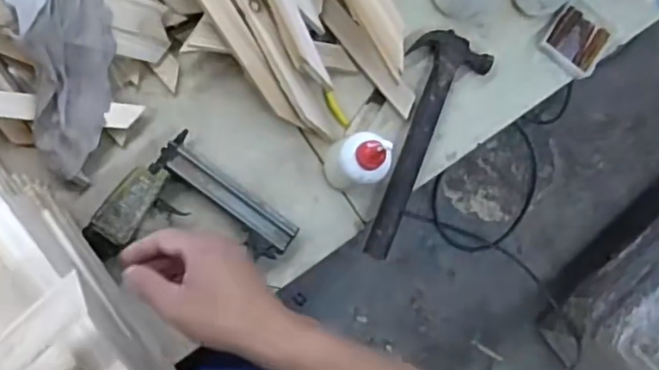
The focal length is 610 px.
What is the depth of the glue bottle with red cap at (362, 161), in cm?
65.1
